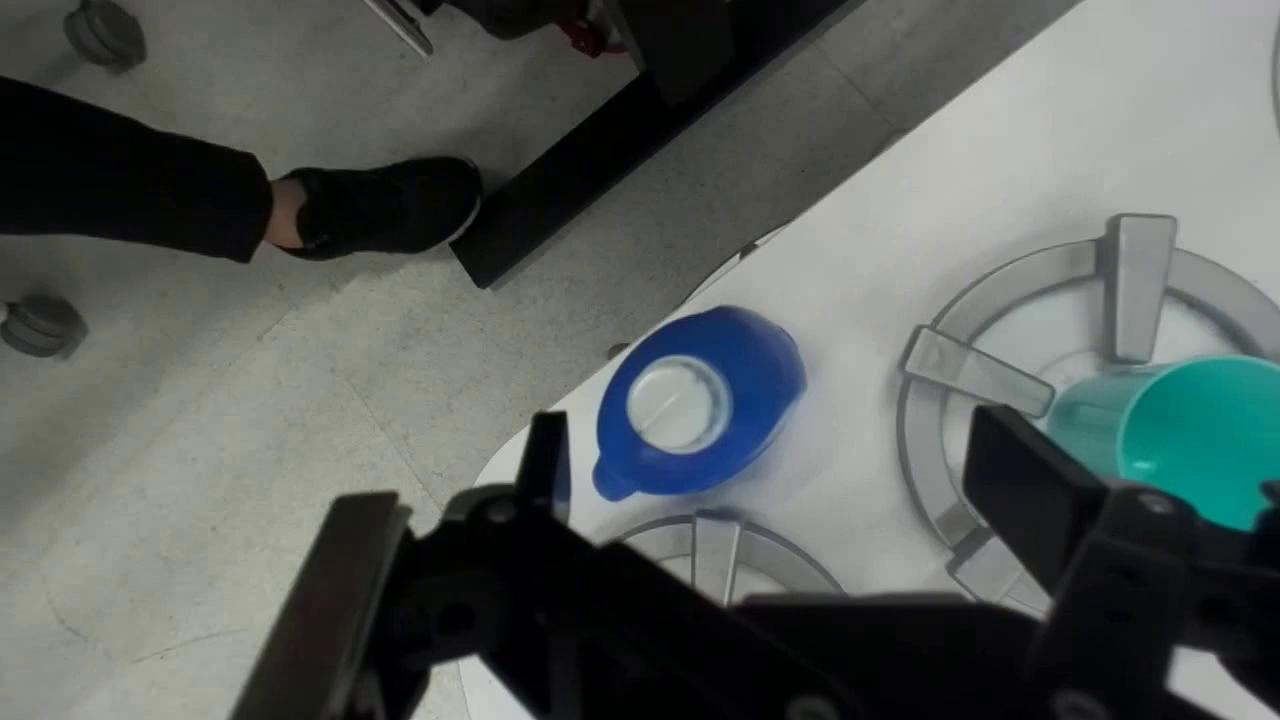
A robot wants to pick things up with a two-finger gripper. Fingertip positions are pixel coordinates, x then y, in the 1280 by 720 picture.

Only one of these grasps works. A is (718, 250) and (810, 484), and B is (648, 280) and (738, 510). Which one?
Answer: B

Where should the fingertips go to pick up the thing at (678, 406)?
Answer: [[629, 504], [726, 300]]

